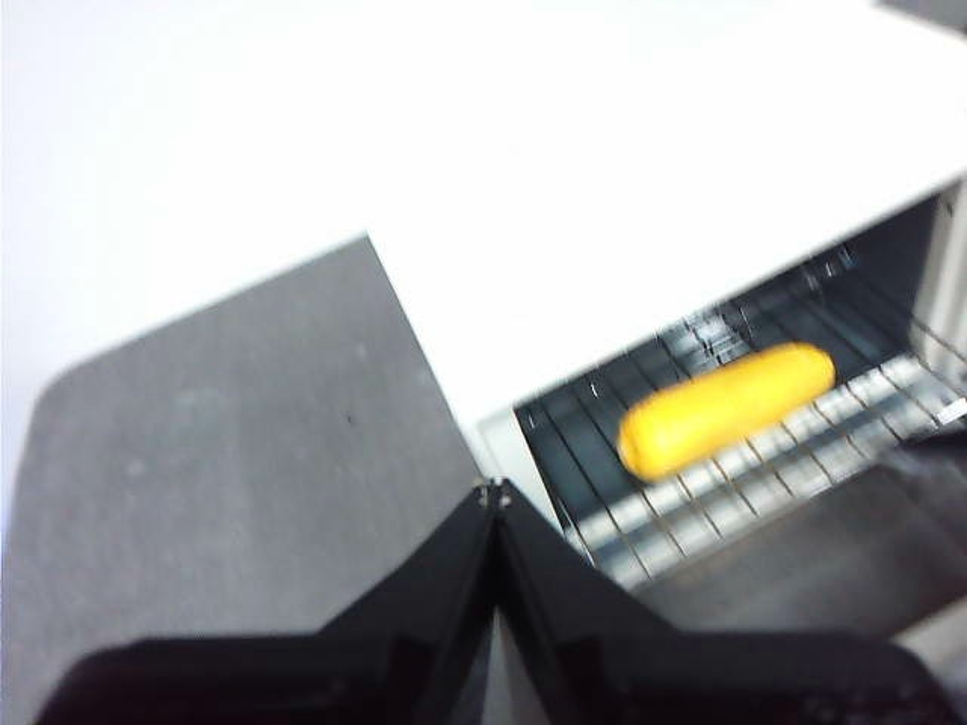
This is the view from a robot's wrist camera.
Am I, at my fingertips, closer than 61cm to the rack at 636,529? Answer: yes
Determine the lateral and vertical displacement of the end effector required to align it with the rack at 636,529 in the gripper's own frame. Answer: right by 8.9cm, down by 18.1cm
